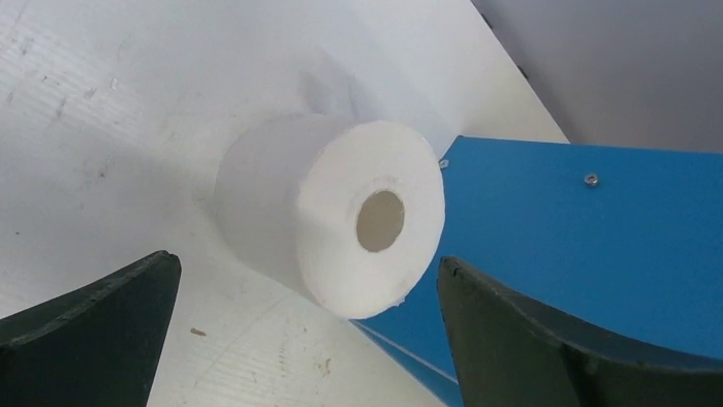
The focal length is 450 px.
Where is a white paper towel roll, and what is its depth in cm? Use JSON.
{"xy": [331, 198], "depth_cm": 22.5}
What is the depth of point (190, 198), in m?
0.29
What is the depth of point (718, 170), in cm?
26.0
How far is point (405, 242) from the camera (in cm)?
26.2
